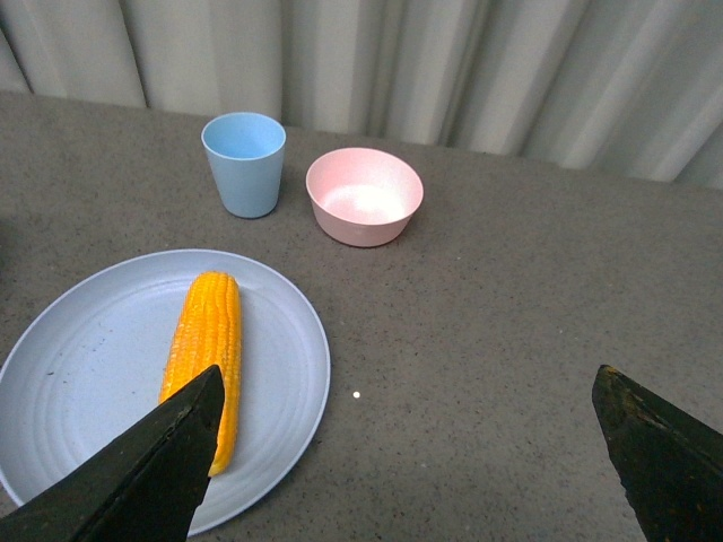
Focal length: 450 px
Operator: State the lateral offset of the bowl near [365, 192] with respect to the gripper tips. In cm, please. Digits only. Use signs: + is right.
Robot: -0.6
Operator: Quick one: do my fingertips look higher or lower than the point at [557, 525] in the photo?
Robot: higher
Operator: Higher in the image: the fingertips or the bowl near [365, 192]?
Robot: the bowl near [365, 192]
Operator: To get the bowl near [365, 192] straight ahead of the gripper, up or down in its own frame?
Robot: down
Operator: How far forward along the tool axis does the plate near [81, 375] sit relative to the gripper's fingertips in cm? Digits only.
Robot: 17.1
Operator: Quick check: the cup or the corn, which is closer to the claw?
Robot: corn
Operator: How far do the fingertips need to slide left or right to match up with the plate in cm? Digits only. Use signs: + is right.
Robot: -21.5
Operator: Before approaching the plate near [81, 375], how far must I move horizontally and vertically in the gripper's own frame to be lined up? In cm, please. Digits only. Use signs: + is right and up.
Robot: [-21.5, -15.8]
